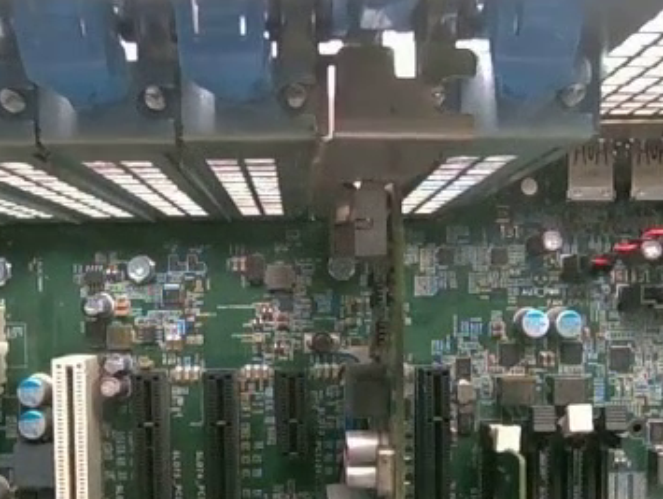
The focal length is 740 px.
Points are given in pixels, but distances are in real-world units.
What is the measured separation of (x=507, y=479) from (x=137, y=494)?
10.6 centimetres

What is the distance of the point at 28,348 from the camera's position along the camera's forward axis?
211 mm

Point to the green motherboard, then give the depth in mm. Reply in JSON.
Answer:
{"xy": [213, 313], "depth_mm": 214}

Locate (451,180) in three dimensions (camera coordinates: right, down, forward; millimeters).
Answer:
(24, -14, 149)

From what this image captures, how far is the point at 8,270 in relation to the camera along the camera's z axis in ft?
0.696

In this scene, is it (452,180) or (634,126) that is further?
(634,126)

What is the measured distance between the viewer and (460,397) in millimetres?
214

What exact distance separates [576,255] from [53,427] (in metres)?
0.158

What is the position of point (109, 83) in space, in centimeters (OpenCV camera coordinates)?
(-3.0, -2.2, 10.1)

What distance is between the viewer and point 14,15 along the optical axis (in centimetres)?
9.2

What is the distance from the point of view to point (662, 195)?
0.676 feet

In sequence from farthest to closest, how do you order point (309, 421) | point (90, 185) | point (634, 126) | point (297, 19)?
point (309, 421) > point (634, 126) > point (90, 185) > point (297, 19)

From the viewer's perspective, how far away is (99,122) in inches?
4.24

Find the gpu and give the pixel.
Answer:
(393,346)

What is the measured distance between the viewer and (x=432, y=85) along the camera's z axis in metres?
0.111

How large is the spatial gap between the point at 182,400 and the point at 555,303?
0.114 m

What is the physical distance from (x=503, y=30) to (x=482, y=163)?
0.114ft

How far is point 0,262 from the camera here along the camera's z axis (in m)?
0.212
